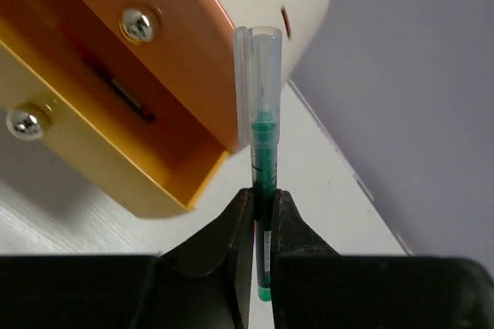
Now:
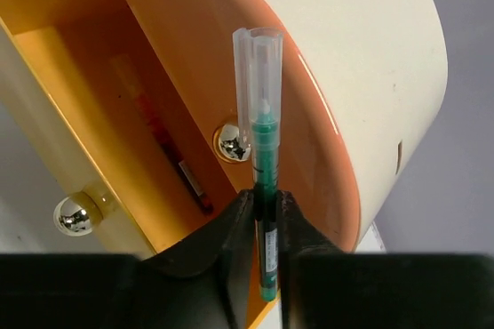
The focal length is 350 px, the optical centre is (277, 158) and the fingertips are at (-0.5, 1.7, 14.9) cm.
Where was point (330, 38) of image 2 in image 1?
out of view
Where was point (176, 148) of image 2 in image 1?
[104, 66]
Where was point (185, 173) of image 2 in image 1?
[120, 89]
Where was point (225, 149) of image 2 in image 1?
[131, 33]
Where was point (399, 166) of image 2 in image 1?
[290, 32]
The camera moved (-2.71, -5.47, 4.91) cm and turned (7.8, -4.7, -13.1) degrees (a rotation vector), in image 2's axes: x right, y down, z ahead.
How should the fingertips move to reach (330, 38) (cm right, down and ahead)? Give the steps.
In image 1: out of view, so can't triangulate
Estimated depth ≈ 15.5 cm
Right of the camera = (x − centre x) × depth ÷ focal length = (330 − 277) × 15.5 ÷ 350 = 2.3 cm
Down from the camera = (y − centre y) × depth ÷ focal length = (38 − 158) × 15.5 ÷ 350 = -5.3 cm
From the fingertips = (right, down, depth) − fingertips = (2.3, -5.3, 15.5) − (-0.5, 1.7, 14.9) = (2.8, -7.0, 0.6) cm
Between the fingers? no
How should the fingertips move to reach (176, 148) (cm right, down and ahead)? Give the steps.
In image 1: (104, 66)
Lens distortion: small
Corrected for the turn = (104, 66) rotated by (-7.8, 4.7, 13.1) degrees = (161, 86)
Parallax in y = 86 − 148 = -62 px
Pixels from centre = 86 − 158 = -72 px
Depth = (focal length × move down − pixels from centre × move ahead) ÷ parallax = (350 × (-5.47) − (-72) × 4.91) ÷ (-62) = (-1914.5 − (-353.52)) ÷ (-62) = -1560.98 ÷ (-62) = 25.2 cm
Right of the camera = (x − centre x) × depth ÷ focal length = (176 − 277) × 25.2 ÷ 350 = -7.3 cm
Down from the camera = (y − centre y) × depth ÷ focal length = (148 − 158) × 25.2 ÷ 350 = -0.7 cm
From the fingertips = (right, down, depth) − fingertips = (-7.3, -0.7, 25.2) − (-0.5, 1.7, 14.9) = (-6.8, -2.4, 10.3) cm
Between the fingers? no
